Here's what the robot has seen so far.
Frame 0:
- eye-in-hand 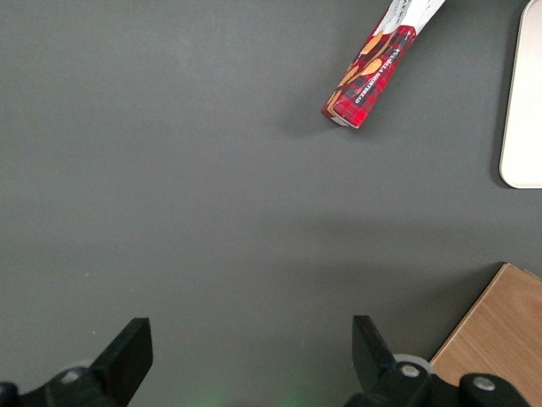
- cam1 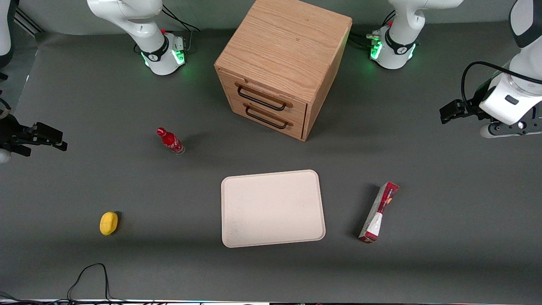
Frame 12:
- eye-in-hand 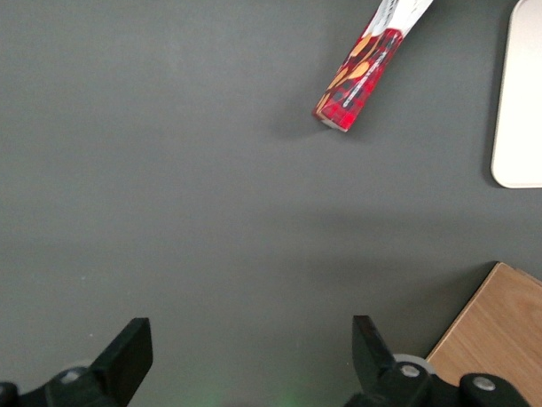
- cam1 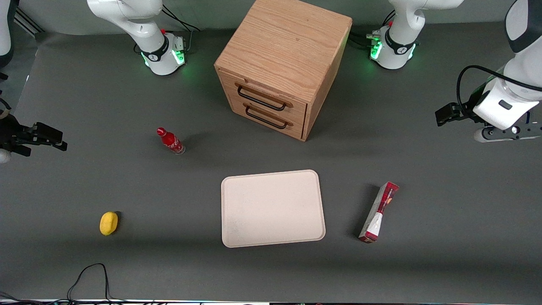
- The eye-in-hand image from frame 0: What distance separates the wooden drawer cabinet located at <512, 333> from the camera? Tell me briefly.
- Maybe 0.466 meters.
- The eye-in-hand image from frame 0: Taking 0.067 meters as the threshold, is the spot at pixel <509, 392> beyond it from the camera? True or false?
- true
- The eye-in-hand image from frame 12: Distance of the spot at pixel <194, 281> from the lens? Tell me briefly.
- 0.579 meters, roughly.
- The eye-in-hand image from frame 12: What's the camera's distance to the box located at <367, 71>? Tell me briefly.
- The box located at <367, 71> sits about 0.392 meters away.
